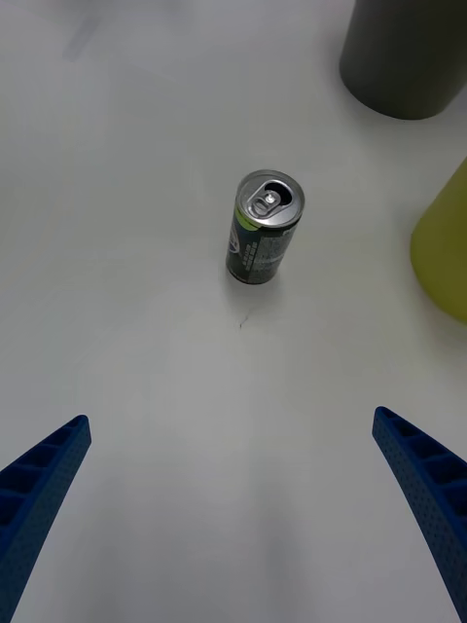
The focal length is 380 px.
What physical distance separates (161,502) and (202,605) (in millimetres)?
75

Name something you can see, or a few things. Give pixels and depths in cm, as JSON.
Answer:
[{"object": "gray bin", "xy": [410, 54], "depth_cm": 40.1}, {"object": "small black can", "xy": [264, 229], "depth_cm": 28.2}, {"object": "green bin", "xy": [447, 248], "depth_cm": 33.9}]

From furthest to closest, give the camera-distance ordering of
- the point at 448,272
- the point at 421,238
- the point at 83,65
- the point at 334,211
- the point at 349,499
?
the point at 83,65
the point at 334,211
the point at 421,238
the point at 448,272
the point at 349,499

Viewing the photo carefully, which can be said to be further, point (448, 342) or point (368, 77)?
point (368, 77)

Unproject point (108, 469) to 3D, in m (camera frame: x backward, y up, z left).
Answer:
(-0.292, -0.119, 0.093)

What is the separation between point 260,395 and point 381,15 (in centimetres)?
40.8

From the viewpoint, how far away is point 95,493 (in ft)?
0.938

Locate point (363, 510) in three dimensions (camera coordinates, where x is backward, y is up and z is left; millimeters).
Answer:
(-307, -159, -108)

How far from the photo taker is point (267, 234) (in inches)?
11.27

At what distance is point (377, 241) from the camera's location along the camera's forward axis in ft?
1.319

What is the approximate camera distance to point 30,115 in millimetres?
407

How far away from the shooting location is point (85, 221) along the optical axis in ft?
1.208

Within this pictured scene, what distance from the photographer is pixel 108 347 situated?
0.327 metres

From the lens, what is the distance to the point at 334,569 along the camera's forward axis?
11.37 inches

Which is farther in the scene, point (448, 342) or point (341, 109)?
point (341, 109)

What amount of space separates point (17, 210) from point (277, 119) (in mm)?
304

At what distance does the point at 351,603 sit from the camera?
28.2cm

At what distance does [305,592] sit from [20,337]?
30.1 cm
